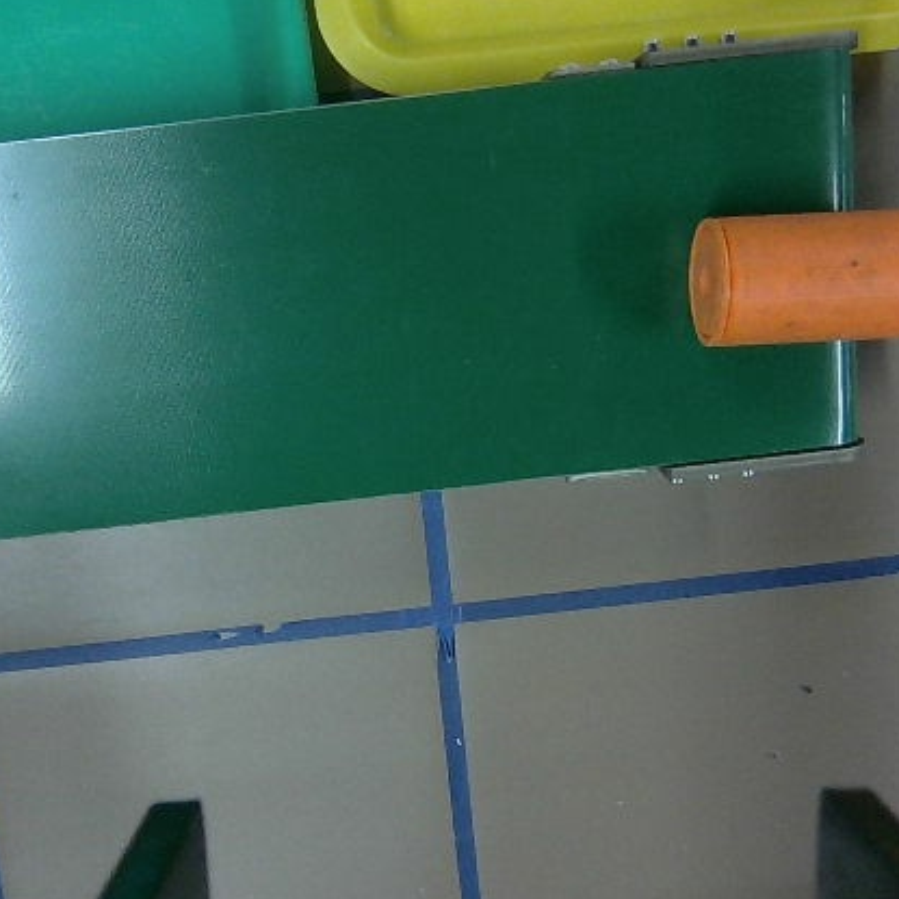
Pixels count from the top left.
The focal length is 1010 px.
How far must the end effector travel sideways and vertically to aim directly at the printed orange cylinder at (867, 271)? Answer: right by 13.9 cm, up by 10.0 cm
In image terms, is the yellow tray at (419, 11) left of the end effector? Answer: yes
If the end effector travels 70 cm straight along where it's pointed, does it stop short of the yellow tray at (419, 11)? Answer: no
How deep is the printed orange cylinder at (867, 271) relative to the fingertips, in the gripper's pointing direction? Answer: about 20.3 cm
